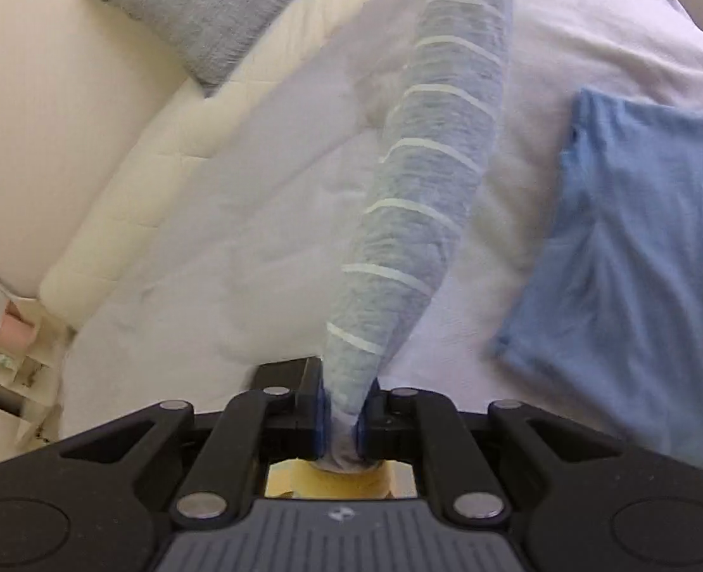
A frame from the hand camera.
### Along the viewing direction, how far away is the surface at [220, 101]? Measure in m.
0.85m

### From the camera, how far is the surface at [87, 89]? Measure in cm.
90cm

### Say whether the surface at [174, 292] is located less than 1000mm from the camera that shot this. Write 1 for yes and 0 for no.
1

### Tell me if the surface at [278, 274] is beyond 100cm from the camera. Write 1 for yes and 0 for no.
0

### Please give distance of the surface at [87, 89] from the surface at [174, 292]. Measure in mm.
593mm

